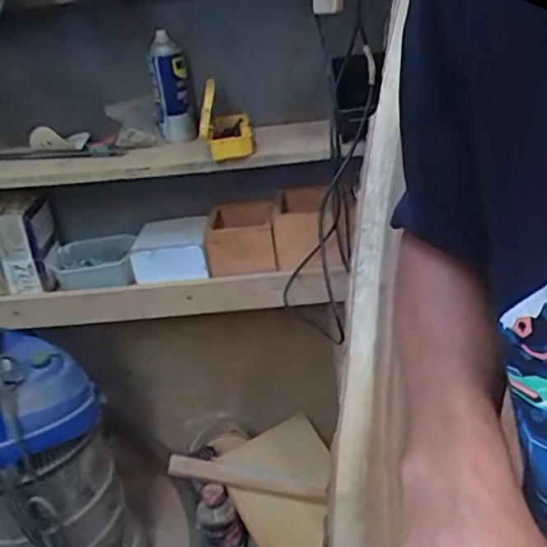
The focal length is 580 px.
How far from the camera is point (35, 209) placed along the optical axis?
1.101 meters

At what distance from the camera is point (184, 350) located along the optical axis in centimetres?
150.6

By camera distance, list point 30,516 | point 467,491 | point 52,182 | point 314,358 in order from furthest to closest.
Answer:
point 314,358, point 30,516, point 52,182, point 467,491

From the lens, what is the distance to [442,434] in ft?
0.982

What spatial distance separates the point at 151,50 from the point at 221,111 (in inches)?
6.13

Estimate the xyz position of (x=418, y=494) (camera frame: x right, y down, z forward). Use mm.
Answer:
(71, 109, 287)

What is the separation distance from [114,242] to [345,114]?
631 millimetres

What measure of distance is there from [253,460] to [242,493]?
0.269 ft

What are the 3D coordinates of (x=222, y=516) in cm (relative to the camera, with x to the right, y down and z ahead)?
(-11.5, 54.4, 131.1)

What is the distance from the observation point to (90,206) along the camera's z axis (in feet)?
3.776

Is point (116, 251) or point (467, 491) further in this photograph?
point (116, 251)

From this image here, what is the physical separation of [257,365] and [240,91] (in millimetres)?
707

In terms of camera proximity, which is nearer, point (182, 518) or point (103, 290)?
point (103, 290)

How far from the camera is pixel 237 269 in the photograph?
1078 millimetres

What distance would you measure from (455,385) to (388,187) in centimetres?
50.8

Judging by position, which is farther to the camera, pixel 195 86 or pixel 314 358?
pixel 314 358

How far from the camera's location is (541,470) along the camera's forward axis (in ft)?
0.941

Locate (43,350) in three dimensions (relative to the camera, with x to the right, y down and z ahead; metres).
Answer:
(-0.449, 0.150, 1.139)

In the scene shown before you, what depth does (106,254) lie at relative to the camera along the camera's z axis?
1260 millimetres

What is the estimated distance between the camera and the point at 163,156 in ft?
3.317

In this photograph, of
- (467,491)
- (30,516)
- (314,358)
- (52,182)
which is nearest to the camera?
(467,491)

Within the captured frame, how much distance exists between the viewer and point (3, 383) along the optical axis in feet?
3.401

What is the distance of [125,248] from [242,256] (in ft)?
0.927
